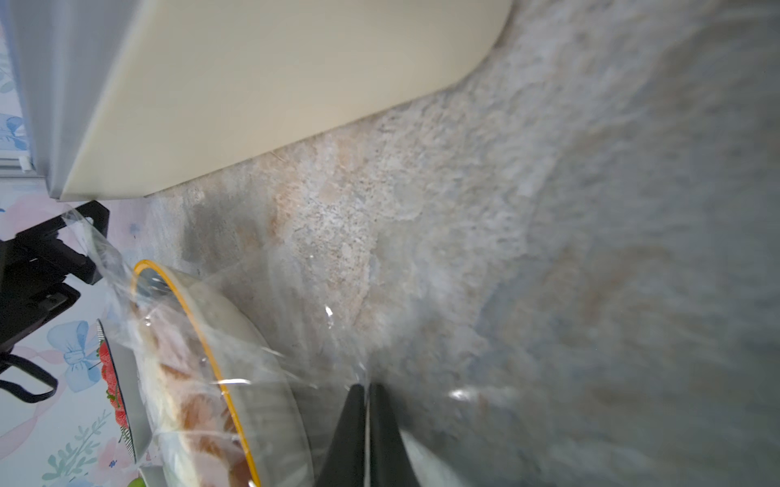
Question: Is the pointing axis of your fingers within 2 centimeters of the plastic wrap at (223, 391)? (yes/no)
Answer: No

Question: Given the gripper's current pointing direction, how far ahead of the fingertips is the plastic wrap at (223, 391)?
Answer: Approximately 0.7 centimeters

